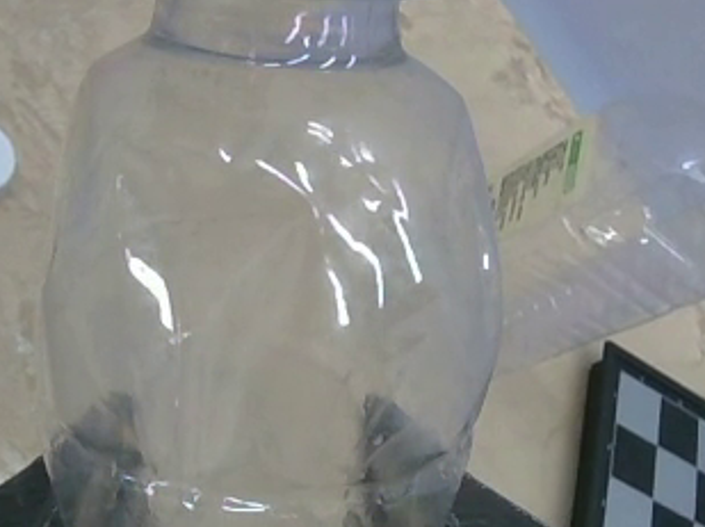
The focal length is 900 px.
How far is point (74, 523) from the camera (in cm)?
9.3
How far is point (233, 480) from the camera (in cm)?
8.2
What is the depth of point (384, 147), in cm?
8.4
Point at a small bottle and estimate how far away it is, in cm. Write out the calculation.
Pixel: (624, 217)
Edge pixels: (605, 111), (680, 304)
Apparent size = sqrt((680 - 605)^2 + (304 - 111)^2) = 207 px
Real size ≈ 8.9 cm
Depth = focal length * real size / apparent size = 900 * 8.9 / 207 = 38.7 cm
